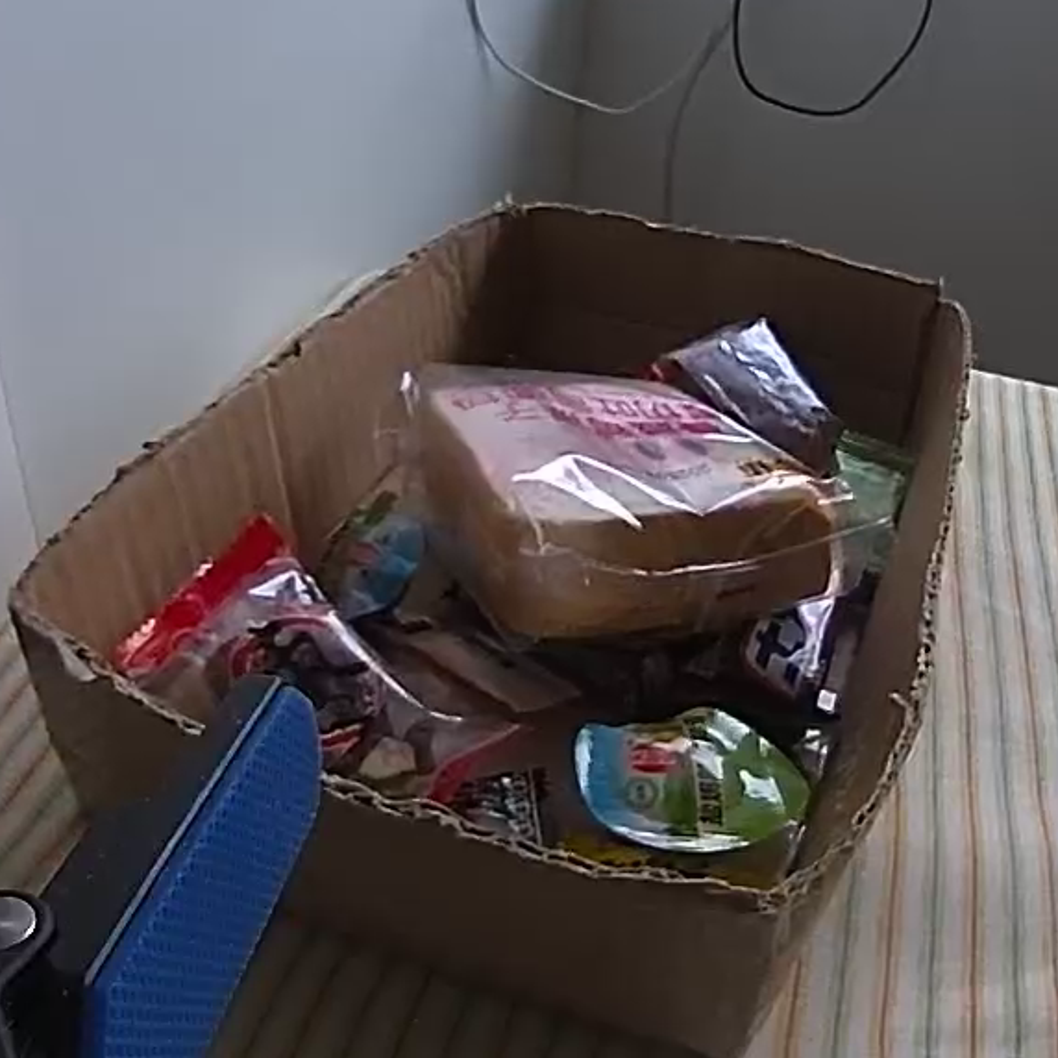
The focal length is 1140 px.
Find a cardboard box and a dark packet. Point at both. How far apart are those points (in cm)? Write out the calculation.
Cardboard box: pixel (644, 931), depth ≈ 16.7 cm
Dark packet: pixel (755, 385), depth ≈ 35.0 cm
Difference across the image ≈ 9.1 cm
Depth difference = 35.0 − 16.7 = 18.3 cm
Distance = √(difference across the image² + depth difference²) = √(9.1² + 18.3²) = 20.4 cm
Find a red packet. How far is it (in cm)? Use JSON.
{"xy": [209, 616], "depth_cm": 23.0}
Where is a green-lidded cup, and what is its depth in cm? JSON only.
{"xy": [690, 783], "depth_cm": 22.5}
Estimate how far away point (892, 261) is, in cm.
84.0
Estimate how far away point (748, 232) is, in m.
0.849
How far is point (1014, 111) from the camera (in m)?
0.779
